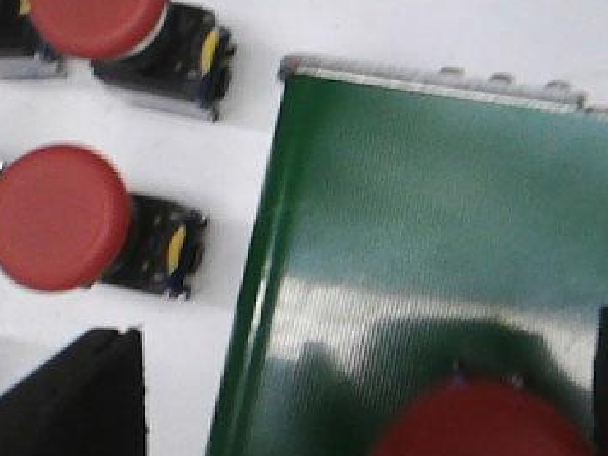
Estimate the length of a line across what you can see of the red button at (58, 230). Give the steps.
Actual size ~ 3.7 cm
Endpoints: (58, 146), (58, 289)
Size in the image = 289 - 146 = 143 px
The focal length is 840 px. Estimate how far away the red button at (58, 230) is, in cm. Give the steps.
Depth = focal length * actual size / size in the image = 840 * 3.7 / 143 = 21.7 cm
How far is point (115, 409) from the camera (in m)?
0.106
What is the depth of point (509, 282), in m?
0.203
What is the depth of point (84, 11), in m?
0.225
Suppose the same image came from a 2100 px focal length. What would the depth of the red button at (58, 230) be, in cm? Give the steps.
Depth = focal length * actual size / size in the image = 2100 * 3.7 / 143 = 54.3 cm
